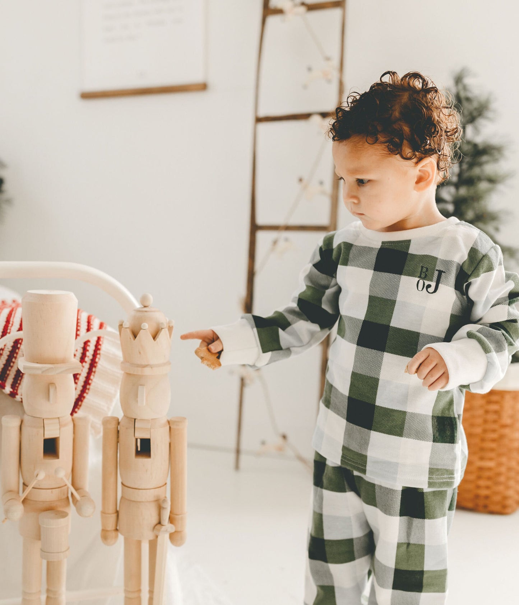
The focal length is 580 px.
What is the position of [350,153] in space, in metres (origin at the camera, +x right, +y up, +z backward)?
(0.13, 0.21, -0.80)

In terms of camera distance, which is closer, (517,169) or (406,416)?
(406,416)

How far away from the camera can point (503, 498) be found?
1716 millimetres

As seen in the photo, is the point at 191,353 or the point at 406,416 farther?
the point at 191,353

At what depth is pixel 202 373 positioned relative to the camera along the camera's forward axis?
220cm

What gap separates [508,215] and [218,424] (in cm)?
125

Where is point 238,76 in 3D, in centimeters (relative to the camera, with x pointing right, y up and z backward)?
(-7, 80, -204)

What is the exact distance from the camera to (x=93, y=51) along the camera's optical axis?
7.28ft

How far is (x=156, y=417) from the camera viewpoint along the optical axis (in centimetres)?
74

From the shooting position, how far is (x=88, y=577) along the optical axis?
1.02 metres

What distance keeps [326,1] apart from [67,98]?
1.08 m

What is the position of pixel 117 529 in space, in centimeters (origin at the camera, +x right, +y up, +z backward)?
(-19, -30, -77)

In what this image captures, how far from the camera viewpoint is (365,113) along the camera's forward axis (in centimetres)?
78

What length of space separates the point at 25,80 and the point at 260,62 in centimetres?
105

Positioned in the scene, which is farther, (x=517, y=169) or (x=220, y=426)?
(x=220, y=426)

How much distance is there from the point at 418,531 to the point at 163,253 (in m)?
1.59

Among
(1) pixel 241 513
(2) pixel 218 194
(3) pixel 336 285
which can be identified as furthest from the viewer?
(2) pixel 218 194

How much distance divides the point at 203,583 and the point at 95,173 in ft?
5.23

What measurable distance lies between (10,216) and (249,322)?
188cm

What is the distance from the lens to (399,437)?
2.72 ft

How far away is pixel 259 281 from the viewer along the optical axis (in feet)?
6.81

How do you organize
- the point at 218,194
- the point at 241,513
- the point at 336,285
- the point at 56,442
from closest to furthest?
the point at 56,442 → the point at 336,285 → the point at 241,513 → the point at 218,194

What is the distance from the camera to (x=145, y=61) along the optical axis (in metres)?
2.15
